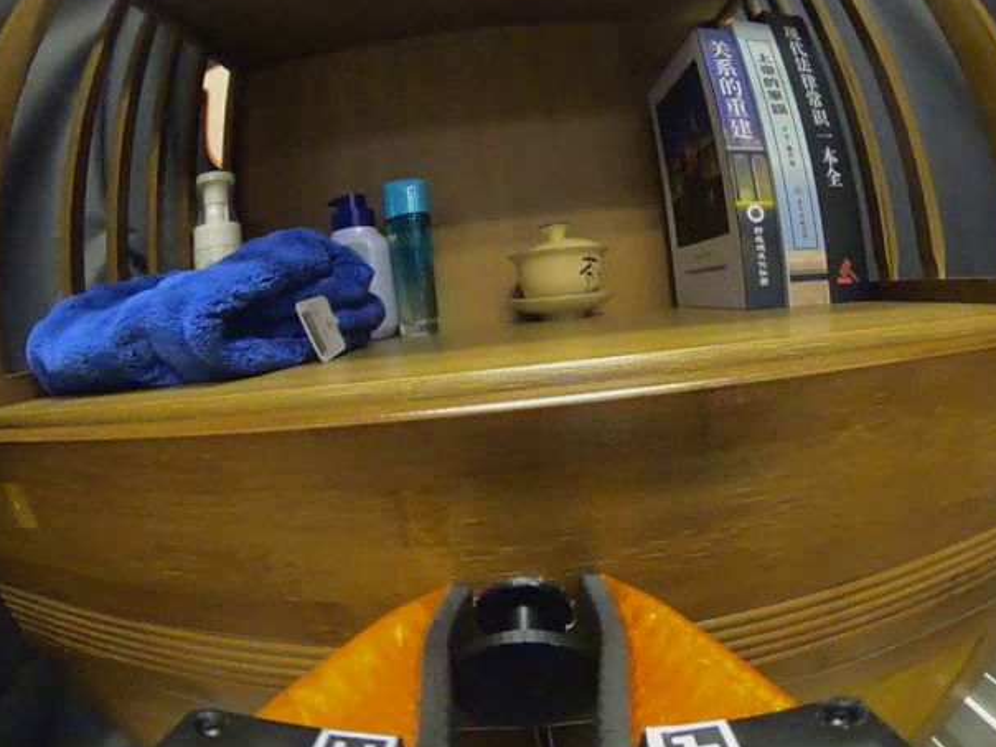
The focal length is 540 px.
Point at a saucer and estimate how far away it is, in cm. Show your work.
Position in the image: (559, 304)
Edge pixels: (514, 307), (606, 301)
Size in the image = sqrt((606 - 514)^2 + (307 - 301)^2) = 92 px
Actual size: about 7.6 cm
Depth = focal length * actual size / size in the image = 540 * 7.6 / 92 = 44.6 cm
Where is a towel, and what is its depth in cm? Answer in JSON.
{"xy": [193, 325], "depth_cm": 18.2}
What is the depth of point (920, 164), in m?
0.248
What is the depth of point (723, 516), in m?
0.166
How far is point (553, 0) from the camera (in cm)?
42.0
